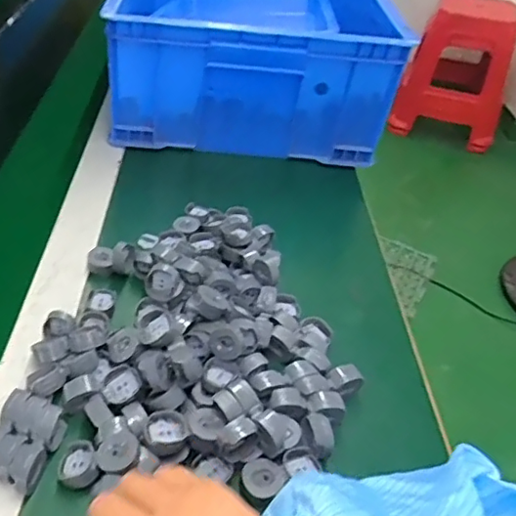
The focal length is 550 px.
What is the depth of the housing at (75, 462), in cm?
36.6
